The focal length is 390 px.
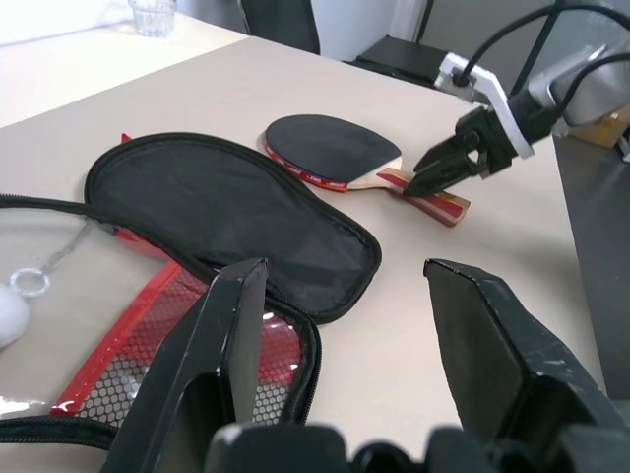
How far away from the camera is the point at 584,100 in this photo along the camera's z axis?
29.6 cm

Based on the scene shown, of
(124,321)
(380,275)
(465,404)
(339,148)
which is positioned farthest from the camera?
(339,148)

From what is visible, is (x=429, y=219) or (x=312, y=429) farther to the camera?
(x=429, y=219)

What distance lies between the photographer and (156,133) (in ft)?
1.410

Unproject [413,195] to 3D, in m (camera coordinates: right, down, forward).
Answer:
(0.102, -0.044, 0.399)

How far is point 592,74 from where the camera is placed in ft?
0.941

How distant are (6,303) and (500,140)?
0.380 meters

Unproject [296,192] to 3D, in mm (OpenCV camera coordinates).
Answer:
(-17, -44, 375)

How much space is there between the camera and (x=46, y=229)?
0.287 meters

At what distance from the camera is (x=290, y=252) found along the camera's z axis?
1.032 ft

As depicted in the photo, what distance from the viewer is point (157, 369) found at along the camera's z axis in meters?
0.063

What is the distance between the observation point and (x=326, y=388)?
23.1 cm

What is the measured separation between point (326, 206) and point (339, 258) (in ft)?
0.210

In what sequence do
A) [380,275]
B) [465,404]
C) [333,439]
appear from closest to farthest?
[333,439] < [465,404] < [380,275]

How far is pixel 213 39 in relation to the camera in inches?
29.44

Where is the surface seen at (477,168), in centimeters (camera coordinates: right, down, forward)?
(14.9, -6.4, 35.2)

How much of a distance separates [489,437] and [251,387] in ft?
0.150

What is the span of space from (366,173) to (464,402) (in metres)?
0.353

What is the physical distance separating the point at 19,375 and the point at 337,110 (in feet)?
1.590

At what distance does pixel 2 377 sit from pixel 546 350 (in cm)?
25.5

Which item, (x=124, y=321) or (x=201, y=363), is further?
(x=124, y=321)

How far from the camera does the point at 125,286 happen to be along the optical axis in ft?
0.853

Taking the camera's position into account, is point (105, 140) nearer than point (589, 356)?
No
